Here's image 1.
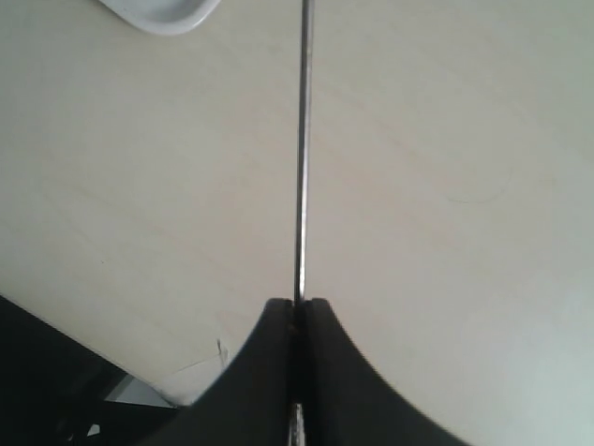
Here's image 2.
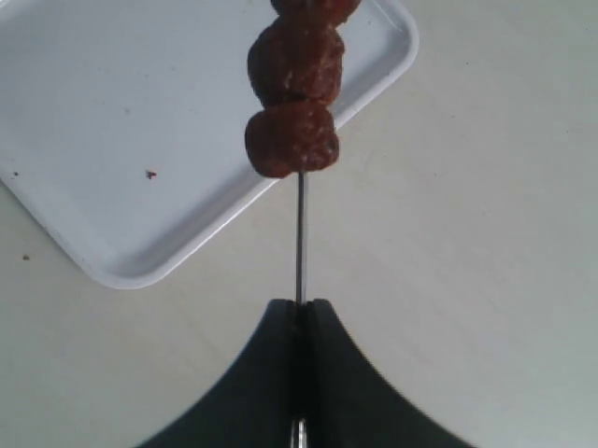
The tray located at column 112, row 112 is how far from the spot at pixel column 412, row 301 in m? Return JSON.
{"estimate_m": 0.219}
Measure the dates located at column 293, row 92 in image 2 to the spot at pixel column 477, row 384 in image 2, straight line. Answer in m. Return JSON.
{"estimate_m": 0.262}
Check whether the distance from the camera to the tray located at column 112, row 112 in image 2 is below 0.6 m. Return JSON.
{"estimate": true}
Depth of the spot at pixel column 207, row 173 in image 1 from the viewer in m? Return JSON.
{"estimate_m": 0.275}
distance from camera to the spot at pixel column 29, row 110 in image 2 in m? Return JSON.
{"estimate_m": 0.271}
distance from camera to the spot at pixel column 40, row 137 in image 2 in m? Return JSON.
{"estimate_m": 0.270}
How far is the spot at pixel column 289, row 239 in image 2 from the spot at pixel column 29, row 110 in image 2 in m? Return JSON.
{"estimate_m": 0.171}
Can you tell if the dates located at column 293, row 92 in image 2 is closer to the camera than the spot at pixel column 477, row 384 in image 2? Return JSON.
{"estimate": true}
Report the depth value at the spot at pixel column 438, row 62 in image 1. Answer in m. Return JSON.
{"estimate_m": 0.287}
